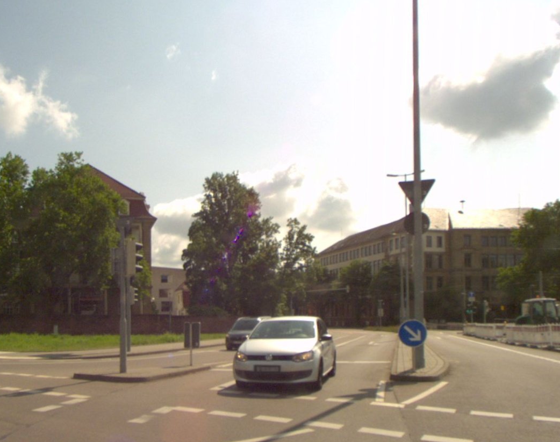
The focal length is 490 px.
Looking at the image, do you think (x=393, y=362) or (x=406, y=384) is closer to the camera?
(x=406, y=384)

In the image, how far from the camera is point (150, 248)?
64389mm

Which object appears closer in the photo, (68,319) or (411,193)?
(411,193)

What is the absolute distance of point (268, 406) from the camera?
25.6 ft

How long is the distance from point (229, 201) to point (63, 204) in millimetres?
26419

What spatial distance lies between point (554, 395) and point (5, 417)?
985cm

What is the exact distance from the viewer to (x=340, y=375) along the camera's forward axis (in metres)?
12.5

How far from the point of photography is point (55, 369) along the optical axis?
14.1 m

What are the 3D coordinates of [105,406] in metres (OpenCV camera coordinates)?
(-3.02, 3.15, 7.66)

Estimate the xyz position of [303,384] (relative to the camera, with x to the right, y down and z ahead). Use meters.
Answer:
(0.40, 3.03, 8.96)

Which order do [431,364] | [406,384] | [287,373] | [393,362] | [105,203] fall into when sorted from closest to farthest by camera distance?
[287,373], [406,384], [431,364], [393,362], [105,203]

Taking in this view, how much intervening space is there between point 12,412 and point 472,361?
46.7 feet

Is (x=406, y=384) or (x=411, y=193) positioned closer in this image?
(x=406, y=384)

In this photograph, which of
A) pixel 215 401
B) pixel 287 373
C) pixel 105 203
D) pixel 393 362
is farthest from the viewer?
pixel 105 203

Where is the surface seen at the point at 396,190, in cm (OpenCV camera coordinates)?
(230, -55, 1109)

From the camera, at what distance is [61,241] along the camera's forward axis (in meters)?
46.2

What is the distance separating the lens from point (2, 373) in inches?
489

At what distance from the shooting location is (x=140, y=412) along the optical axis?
7225mm

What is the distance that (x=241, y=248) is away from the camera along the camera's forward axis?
223 feet

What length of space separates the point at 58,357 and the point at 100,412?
13.7m

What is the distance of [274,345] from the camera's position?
33.6ft

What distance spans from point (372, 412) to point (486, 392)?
3.32m

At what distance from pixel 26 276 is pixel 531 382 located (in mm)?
43603
